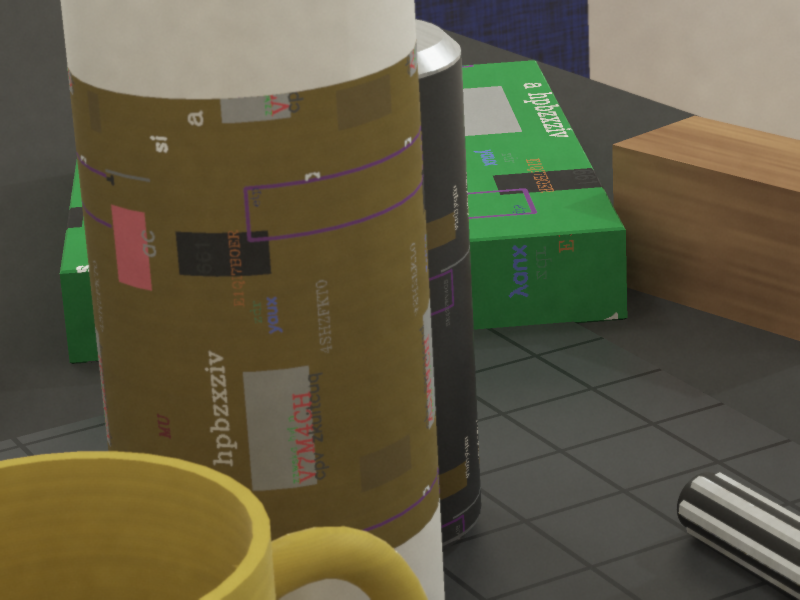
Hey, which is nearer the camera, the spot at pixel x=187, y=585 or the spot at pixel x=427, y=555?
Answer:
Of the two, the spot at pixel x=187, y=585 and the spot at pixel x=427, y=555, the one nearest the camera is the spot at pixel x=187, y=585.
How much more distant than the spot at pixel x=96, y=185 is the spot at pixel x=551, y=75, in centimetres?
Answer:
Behind the spot at pixel x=96, y=185, at a greater camera distance, sits the spot at pixel x=551, y=75, by 52.9 cm.
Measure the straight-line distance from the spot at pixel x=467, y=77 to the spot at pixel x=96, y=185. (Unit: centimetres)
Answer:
The vector from the spot at pixel x=467, y=77 to the spot at pixel x=96, y=185 has a length of 43.1 cm.
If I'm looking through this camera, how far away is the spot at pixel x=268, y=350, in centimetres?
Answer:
The spot at pixel x=268, y=350 is at a depth of 49.4 cm.
